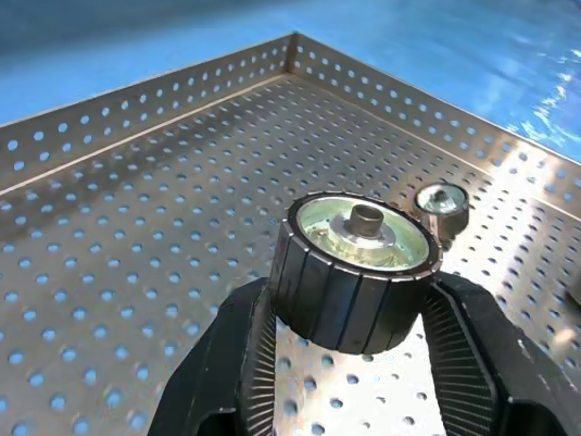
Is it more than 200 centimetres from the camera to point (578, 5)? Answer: No
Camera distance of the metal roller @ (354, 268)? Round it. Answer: 8 centimetres or so.
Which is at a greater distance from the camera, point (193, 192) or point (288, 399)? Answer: It would be point (193, 192).
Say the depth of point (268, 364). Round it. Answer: Approximately 8 centimetres.
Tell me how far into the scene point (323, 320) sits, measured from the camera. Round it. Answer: Approximately 9 centimetres.
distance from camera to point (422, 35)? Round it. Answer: Maybe 58 centimetres.
